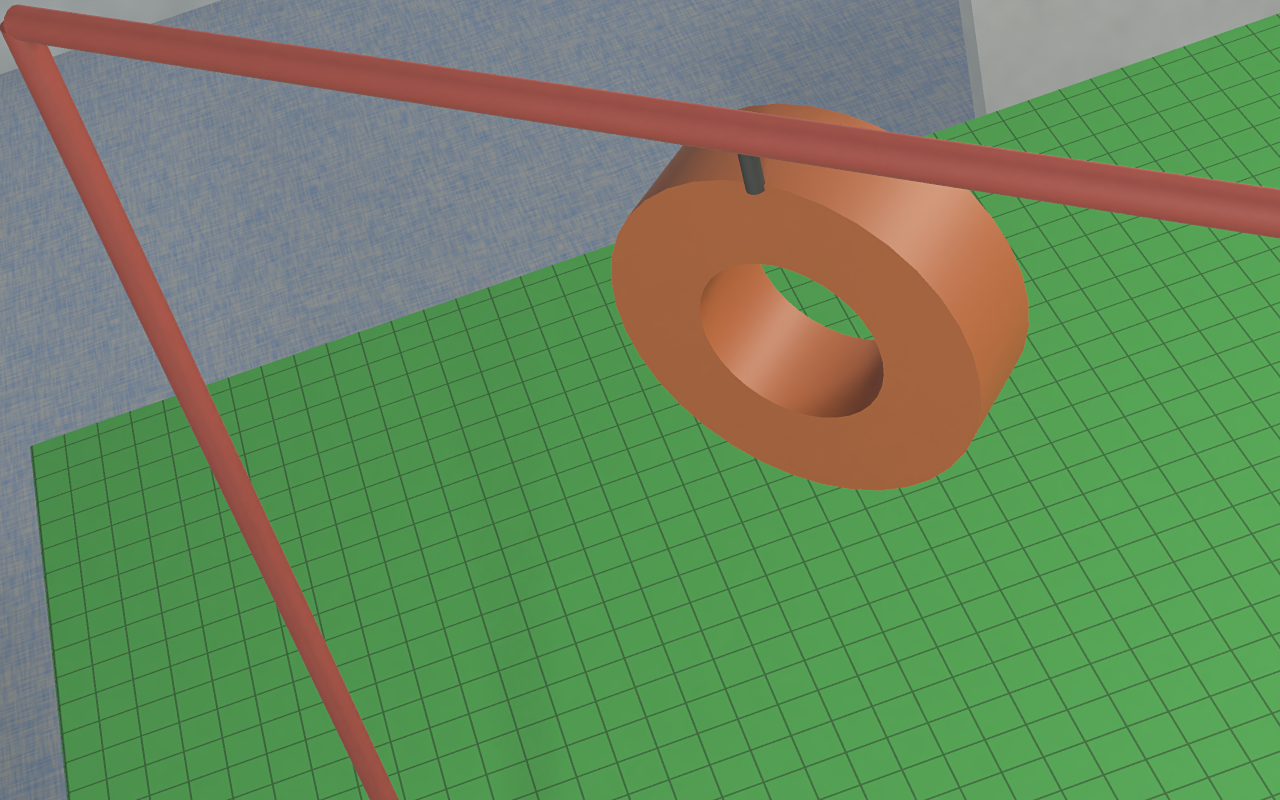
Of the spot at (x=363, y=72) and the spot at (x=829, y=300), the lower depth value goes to the spot at (x=363, y=72).
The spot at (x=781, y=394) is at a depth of 14.8 in.
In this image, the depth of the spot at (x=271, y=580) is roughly 19.4 in.
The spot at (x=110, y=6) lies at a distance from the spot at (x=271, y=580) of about 99.4 in.
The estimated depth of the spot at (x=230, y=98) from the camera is 108.5 in.
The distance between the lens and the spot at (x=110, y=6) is 113.9 in.
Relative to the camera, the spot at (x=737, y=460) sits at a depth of 35.7 in.
